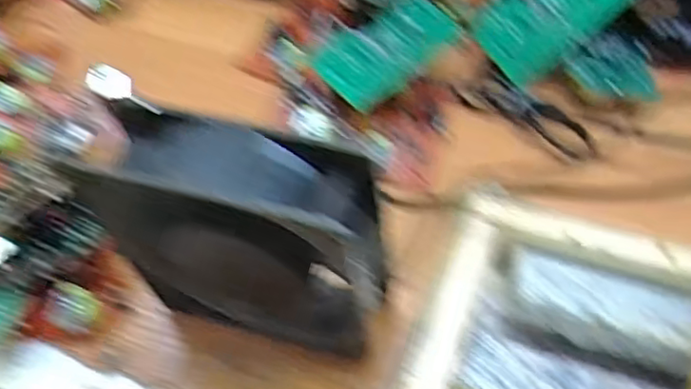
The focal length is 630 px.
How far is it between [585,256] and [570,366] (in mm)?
53

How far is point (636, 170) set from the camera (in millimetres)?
368

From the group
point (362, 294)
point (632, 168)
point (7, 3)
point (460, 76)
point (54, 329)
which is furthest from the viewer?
point (7, 3)

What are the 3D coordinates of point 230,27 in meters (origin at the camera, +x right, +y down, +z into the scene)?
(-0.079, -0.117, 0.463)

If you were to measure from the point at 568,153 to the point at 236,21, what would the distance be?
0.25 meters

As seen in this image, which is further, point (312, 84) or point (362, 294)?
point (312, 84)

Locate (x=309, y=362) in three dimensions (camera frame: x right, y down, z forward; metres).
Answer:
(-0.018, 0.086, 0.313)

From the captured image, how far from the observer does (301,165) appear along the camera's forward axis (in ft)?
0.81

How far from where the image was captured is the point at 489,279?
0.29 metres

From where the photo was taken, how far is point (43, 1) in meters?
0.50

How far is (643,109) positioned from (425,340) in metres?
0.23

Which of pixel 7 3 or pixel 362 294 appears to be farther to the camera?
pixel 7 3

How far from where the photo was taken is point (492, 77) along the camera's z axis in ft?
1.34

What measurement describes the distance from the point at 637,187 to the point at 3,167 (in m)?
0.36

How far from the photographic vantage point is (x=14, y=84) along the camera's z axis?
0.43m

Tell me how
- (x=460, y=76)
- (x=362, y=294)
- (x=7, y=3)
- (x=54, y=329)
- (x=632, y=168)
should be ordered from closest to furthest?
(x=362, y=294)
(x=54, y=329)
(x=632, y=168)
(x=460, y=76)
(x=7, y=3)

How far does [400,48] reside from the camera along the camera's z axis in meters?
0.40

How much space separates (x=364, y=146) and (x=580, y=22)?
162 millimetres

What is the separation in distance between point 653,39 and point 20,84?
16.48 inches

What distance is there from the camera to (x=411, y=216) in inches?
13.69

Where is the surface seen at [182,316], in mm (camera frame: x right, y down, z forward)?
(-85, 65, 334)

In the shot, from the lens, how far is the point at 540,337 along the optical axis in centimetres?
28.3

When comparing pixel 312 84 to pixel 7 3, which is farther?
pixel 7 3
